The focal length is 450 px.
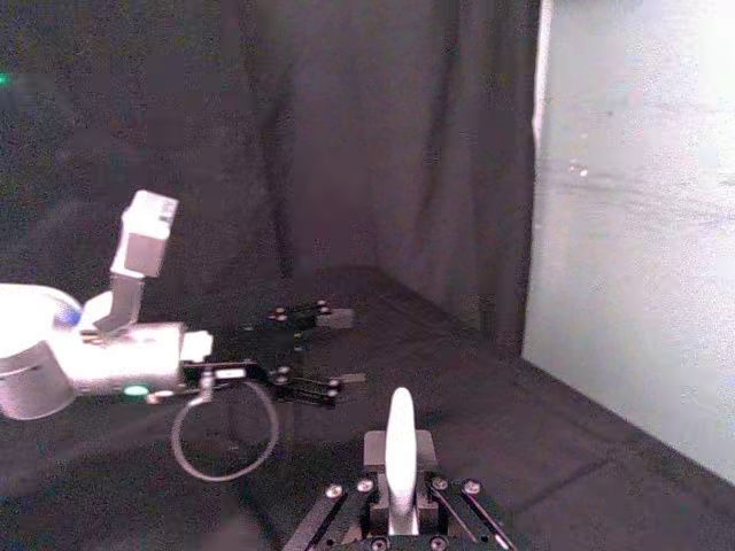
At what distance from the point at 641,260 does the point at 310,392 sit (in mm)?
605

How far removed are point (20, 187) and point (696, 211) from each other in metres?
0.98

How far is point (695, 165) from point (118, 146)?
0.83 m

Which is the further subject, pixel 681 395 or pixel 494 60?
pixel 494 60

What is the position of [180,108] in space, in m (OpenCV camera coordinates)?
(-0.286, -0.259, 0.691)

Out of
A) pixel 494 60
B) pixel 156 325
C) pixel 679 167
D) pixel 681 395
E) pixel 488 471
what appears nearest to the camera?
pixel 156 325

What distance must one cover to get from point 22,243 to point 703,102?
1000mm

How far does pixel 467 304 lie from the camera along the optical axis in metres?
0.96

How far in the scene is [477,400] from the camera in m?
0.50

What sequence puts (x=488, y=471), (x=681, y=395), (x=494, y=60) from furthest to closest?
(x=494, y=60) > (x=681, y=395) > (x=488, y=471)

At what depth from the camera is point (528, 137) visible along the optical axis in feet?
2.65

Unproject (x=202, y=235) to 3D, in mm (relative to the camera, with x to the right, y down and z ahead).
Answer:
(-282, -70, 778)

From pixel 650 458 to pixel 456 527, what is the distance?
381mm

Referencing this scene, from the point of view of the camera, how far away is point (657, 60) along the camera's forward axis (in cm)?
63.0

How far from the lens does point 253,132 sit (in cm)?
74.5

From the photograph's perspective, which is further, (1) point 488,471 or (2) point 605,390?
(2) point 605,390

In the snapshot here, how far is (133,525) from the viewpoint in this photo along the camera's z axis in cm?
36.4

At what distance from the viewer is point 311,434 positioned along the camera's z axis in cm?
46.2

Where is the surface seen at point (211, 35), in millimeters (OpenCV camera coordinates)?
(-231, -360, 668)

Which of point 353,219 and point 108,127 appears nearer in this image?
point 108,127

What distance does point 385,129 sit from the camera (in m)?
0.81

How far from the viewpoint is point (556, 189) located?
2.716ft

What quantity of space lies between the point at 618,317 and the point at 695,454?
234mm
